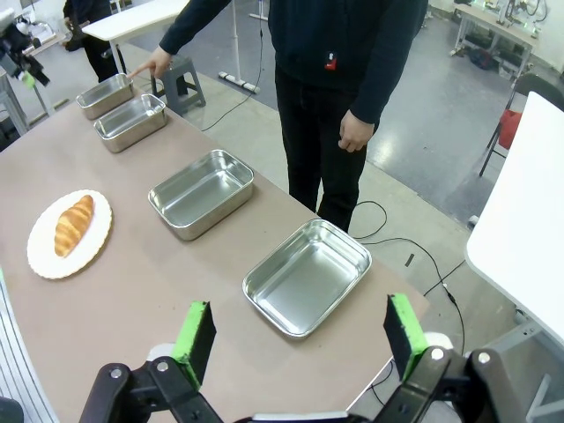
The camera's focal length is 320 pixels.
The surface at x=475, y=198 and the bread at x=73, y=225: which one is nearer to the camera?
The bread at x=73, y=225.
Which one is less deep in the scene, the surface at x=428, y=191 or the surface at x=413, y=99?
The surface at x=428, y=191.
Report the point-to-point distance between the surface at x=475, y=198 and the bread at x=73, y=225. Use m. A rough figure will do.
~2.0 metres.
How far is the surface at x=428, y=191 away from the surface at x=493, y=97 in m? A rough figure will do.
~1.8 metres.
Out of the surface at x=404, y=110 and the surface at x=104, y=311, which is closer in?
The surface at x=104, y=311.
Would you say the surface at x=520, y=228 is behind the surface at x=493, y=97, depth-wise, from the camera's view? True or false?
False.
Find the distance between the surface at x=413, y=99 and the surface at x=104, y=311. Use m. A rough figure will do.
~2.7 metres.
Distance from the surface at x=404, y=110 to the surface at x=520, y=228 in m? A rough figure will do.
~2.0 metres.
